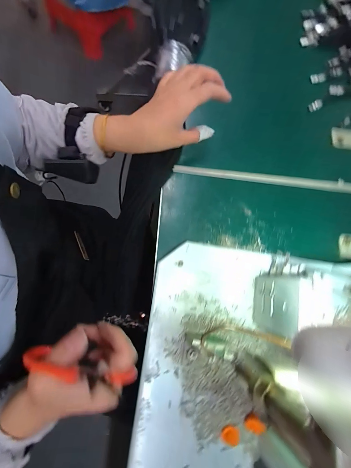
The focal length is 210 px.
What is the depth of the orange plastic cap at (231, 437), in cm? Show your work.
Edges: (230, 425), (230, 446)
Real span ≈ 2.4 cm
Span in the image = 446 − 425 = 21 px
Distance = focal length × real span / span in the image = 210 × 2.4 / 21 = 24.0 cm
